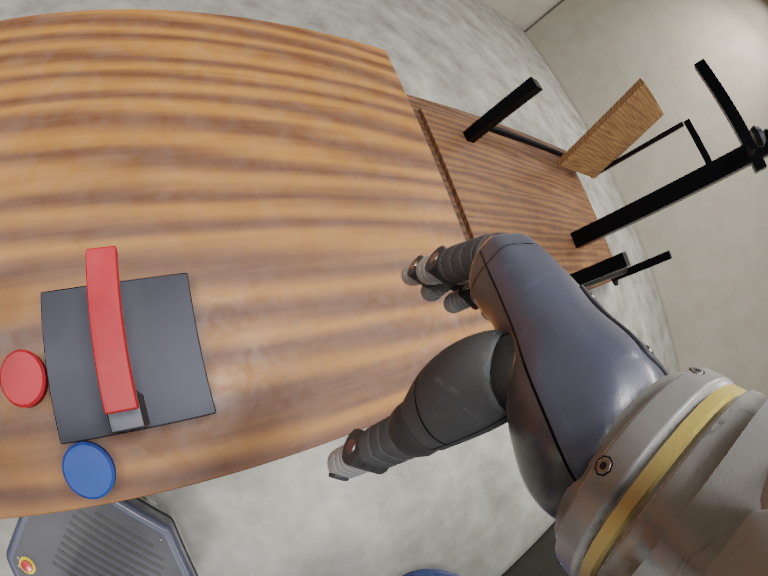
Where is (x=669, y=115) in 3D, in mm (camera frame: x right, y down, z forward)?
(3996, -2415, 3587)

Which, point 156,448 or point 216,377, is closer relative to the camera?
point 156,448

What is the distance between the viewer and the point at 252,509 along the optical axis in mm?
950

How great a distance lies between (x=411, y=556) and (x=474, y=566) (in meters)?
0.39

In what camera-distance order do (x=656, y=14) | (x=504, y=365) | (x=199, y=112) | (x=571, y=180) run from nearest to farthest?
(x=504, y=365), (x=199, y=112), (x=571, y=180), (x=656, y=14)

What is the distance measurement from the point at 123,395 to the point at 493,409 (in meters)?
0.27

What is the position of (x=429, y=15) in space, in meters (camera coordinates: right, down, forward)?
(0.459, -2.747, 2.940)

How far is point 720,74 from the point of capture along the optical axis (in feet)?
9.10

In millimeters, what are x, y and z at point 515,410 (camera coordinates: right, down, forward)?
(32, 30, 81)

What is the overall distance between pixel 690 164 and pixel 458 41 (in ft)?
11.62

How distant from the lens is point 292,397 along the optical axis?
406 mm

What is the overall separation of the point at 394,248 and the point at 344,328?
163 mm

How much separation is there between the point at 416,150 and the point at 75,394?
68.1 cm

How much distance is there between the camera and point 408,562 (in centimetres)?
114.9

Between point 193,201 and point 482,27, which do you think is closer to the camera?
point 193,201

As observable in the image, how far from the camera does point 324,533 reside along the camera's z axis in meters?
1.04

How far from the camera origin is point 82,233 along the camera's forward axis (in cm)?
31.7

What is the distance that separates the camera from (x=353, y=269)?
513mm

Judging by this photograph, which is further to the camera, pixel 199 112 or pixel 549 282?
pixel 199 112

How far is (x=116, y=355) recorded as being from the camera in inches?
9.13

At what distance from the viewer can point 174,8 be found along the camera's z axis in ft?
4.40

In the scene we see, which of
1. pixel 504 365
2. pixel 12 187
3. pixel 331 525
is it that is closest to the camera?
pixel 504 365

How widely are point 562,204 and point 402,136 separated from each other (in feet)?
7.43
